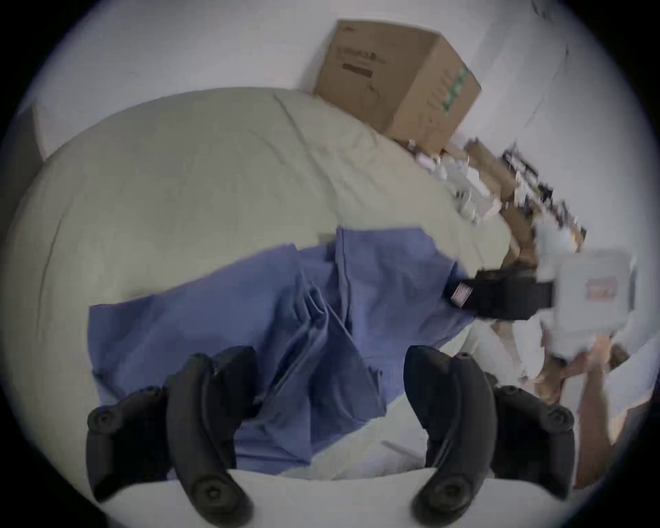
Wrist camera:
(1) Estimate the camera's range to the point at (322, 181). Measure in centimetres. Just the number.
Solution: 29.2
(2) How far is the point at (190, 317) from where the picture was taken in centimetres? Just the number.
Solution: 12.8
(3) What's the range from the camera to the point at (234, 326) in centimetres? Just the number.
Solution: 13.7
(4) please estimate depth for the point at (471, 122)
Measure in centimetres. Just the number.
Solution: 126.7
